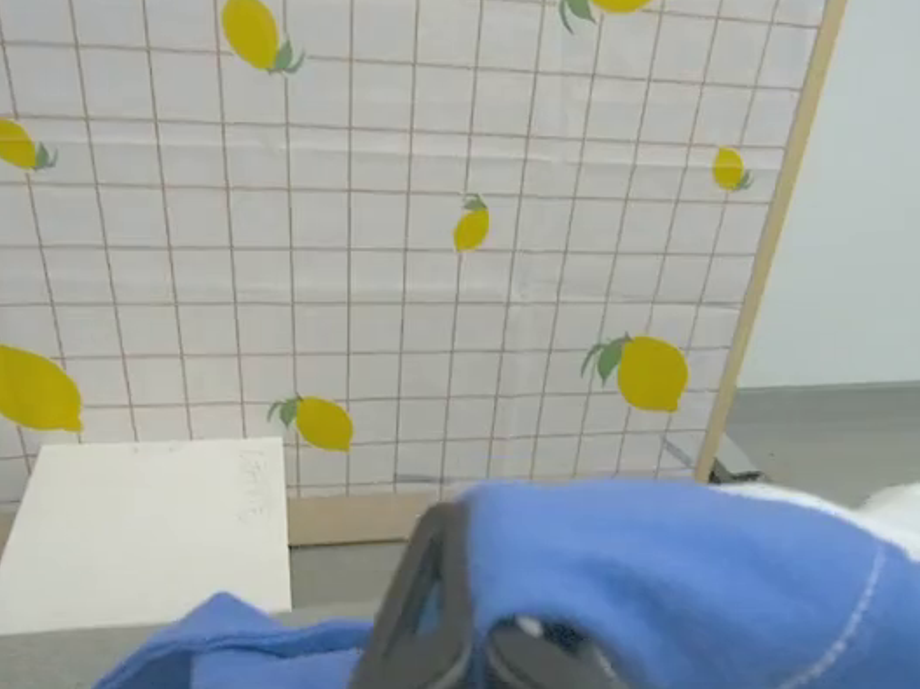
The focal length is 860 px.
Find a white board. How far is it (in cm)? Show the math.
Position in the image: (151, 520)
Edge pixels: (8, 541), (285, 527)
Size in the image = √((285 - 8)² + (541 - 527)²) = 277 px
Physical size ≈ 22.2 cm
Distance = focal length · physical size / size in the image = 860 · 22.2 / 277 = 68.9 cm
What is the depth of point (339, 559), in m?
0.921
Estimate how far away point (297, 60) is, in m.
0.650
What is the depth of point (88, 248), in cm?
69.7
